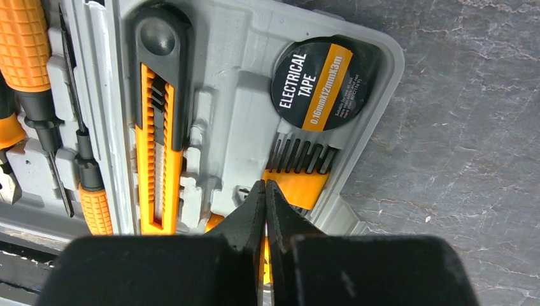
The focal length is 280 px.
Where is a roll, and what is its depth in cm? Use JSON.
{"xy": [321, 80], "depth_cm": 11.9}
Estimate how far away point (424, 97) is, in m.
0.137
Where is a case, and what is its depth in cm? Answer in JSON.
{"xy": [241, 115], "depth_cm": 13.4}
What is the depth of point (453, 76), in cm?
12.9
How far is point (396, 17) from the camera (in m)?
0.118
